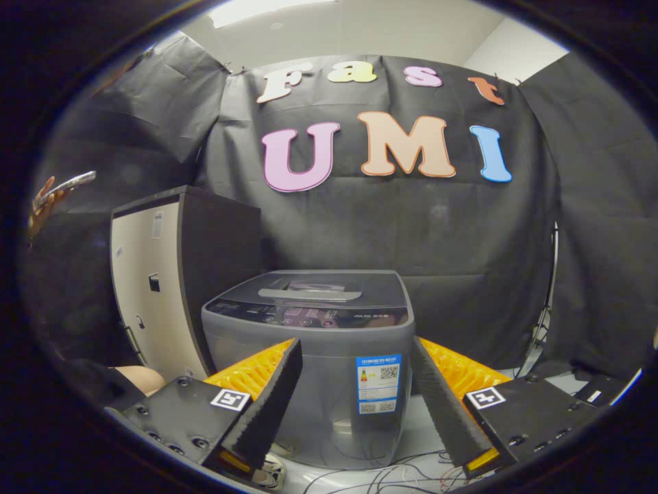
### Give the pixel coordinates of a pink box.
Pink box not found.

